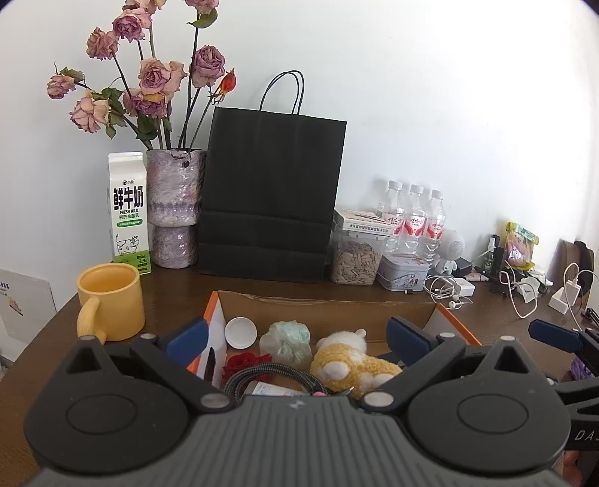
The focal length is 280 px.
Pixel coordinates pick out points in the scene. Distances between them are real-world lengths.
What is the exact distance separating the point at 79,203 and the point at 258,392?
26.72 inches

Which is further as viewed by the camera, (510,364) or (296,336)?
(296,336)

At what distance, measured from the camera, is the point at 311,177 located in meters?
0.51

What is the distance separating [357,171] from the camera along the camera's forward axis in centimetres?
62.5

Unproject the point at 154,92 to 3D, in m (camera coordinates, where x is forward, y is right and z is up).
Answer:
(0.337, -0.220, 0.242)

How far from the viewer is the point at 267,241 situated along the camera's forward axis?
53.8cm

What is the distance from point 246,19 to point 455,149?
0.62 m

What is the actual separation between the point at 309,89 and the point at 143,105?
360mm

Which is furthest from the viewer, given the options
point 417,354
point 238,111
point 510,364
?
point 238,111

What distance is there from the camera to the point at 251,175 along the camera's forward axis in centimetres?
50.1

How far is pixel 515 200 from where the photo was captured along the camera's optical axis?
0.70 meters

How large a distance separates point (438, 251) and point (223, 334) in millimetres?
589

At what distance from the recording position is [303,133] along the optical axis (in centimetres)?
48.7

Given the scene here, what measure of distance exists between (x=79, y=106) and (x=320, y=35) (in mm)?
522

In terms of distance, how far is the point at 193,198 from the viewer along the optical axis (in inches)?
19.89

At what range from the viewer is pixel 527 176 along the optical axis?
26.62 inches

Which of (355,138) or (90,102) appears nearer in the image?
(90,102)

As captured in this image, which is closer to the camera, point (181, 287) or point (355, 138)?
point (181, 287)

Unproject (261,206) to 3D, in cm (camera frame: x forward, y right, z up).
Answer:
(51.9, -6.7, 8.1)

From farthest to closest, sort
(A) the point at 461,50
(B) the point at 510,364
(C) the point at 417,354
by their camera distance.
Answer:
(A) the point at 461,50 > (C) the point at 417,354 > (B) the point at 510,364

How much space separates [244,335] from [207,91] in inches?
19.77

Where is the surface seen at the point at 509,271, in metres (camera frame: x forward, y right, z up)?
(0.684, 0.658, -0.067)

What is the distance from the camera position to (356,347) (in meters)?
0.29
